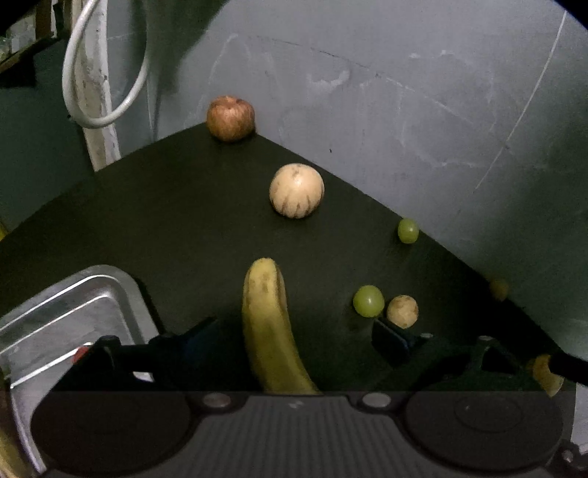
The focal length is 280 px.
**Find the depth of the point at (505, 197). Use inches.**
Approx. 8.5 inches

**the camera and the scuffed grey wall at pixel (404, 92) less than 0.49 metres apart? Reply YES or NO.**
YES

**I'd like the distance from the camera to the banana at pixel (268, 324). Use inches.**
Approx. 6.3 inches

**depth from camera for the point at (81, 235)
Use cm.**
Approx. 19.9 centimetres

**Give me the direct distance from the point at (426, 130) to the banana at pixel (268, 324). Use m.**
Approx. 0.235 metres

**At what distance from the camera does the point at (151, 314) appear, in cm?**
Approx. 17.8 centimetres

